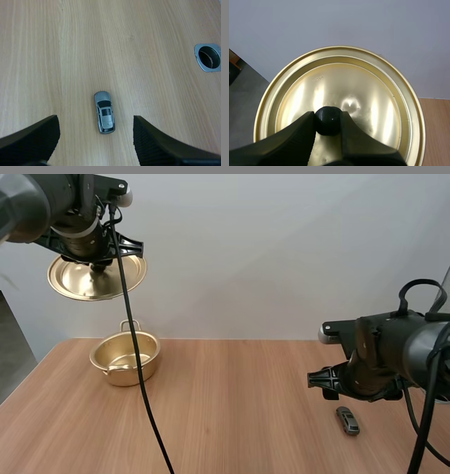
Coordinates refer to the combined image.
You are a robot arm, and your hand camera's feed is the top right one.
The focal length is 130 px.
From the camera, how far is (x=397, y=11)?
0.224 meters

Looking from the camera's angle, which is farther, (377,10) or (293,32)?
(293,32)

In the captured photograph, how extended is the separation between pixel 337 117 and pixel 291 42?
272 millimetres

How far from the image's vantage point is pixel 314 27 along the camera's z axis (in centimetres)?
27.7

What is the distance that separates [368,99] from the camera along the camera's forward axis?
14.8cm

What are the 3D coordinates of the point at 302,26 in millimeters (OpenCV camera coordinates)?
(-82, -118, 281)

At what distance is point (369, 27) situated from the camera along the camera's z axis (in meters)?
0.257

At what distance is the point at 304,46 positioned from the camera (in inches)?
13.02

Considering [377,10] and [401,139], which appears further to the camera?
[377,10]

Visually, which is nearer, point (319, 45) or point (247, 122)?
point (319, 45)

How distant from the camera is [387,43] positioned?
283mm

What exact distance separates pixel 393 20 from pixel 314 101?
199mm

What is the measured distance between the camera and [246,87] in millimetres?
1752

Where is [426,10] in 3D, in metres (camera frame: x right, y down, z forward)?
(0.137, -0.117, 0.216)

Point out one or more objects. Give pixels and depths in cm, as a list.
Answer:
- lid (350, 86): 15.5 cm

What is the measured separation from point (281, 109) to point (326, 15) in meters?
0.187

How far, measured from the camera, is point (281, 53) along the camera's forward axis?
0.367 metres

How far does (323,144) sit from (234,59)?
2462 mm
